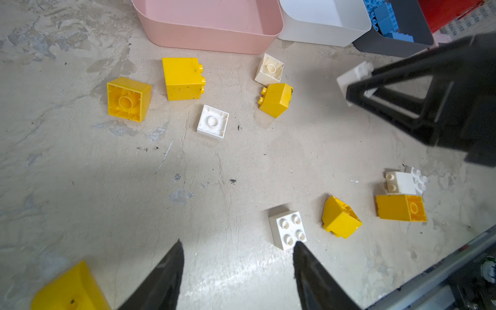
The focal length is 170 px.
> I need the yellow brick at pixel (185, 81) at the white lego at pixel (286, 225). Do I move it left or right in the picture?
Right.
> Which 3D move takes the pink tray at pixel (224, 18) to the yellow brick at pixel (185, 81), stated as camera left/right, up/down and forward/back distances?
Left 0.037 meters / down 0.116 meters / back 0.074 meters.
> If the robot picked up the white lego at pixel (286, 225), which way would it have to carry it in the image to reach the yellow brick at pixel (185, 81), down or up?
Up.
